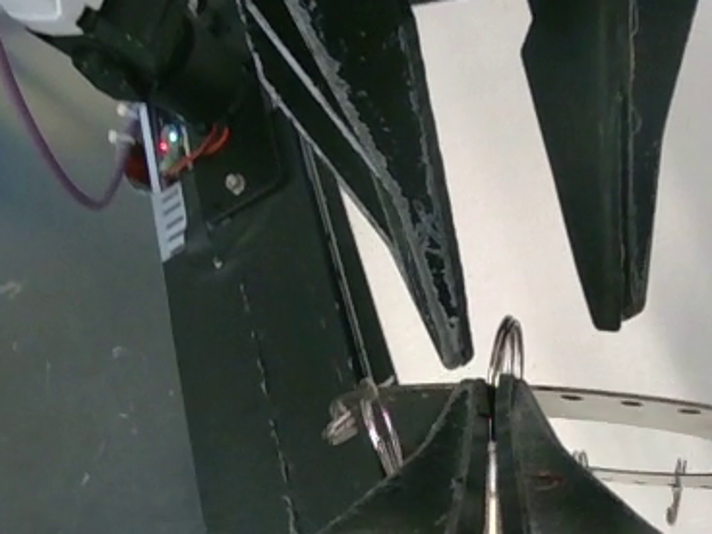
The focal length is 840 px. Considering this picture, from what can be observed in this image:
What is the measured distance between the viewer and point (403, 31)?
0.420 ft

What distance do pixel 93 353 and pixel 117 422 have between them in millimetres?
62

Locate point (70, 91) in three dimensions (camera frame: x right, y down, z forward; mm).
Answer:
(-233, -146, 752)

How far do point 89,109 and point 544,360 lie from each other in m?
0.462

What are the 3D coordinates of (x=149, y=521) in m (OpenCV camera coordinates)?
(-0.130, 0.165, 0.564)

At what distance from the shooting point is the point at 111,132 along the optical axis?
699 mm

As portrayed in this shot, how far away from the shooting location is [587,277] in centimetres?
16.4

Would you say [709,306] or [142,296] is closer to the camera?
[709,306]

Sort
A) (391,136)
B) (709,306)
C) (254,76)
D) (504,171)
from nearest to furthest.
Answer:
(391,136), (709,306), (504,171), (254,76)

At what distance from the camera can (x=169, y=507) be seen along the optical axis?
0.558m

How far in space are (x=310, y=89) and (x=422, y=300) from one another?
50mm

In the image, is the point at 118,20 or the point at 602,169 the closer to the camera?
the point at 602,169

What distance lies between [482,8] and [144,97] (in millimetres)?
228

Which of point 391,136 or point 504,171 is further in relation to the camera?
point 504,171

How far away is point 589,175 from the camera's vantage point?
0.151 meters

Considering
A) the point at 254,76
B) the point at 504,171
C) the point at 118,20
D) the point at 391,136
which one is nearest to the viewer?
the point at 391,136

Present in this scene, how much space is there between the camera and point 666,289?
413mm

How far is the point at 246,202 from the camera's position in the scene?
59.3cm

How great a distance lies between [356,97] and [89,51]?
1.507 ft

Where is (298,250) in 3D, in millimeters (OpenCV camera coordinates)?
(-35, -10, 559)

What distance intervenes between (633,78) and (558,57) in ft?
0.077

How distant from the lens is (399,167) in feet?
0.453

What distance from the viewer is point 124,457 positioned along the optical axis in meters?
0.593
